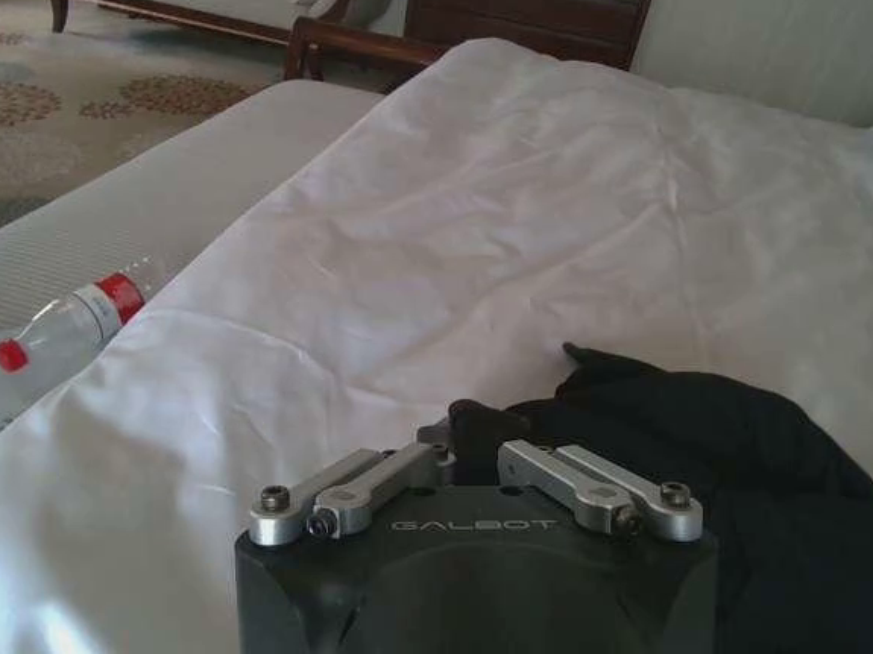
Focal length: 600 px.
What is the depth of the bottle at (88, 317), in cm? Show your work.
True size: about 19.5 cm
Opposite edges: (16, 374), (160, 262)
Apparent size = sqrt((160 - 16)^2 + (374 - 262)^2) = 182 px
Depth = focal length * true size / apparent size = 600 * 19.5 / 182 = 64.3 cm
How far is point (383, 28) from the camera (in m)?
3.331
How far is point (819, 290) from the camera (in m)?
0.688
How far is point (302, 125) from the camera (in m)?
1.384
